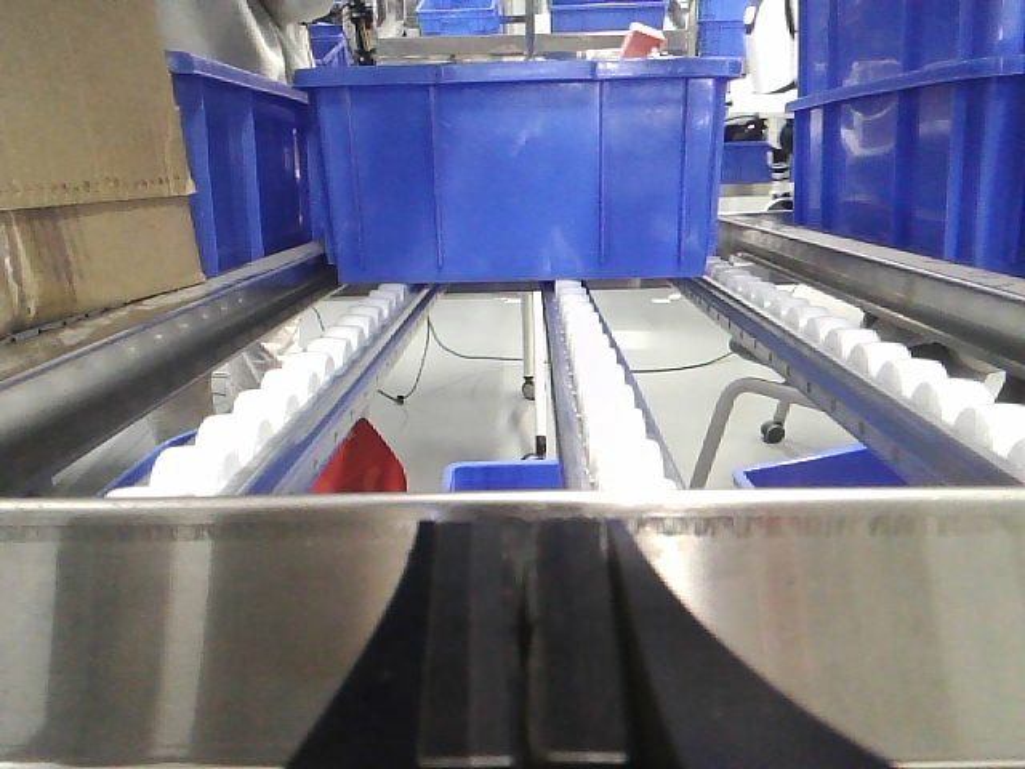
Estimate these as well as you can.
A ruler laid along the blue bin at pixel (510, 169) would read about 13 inches.
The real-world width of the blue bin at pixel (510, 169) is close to 7 inches.
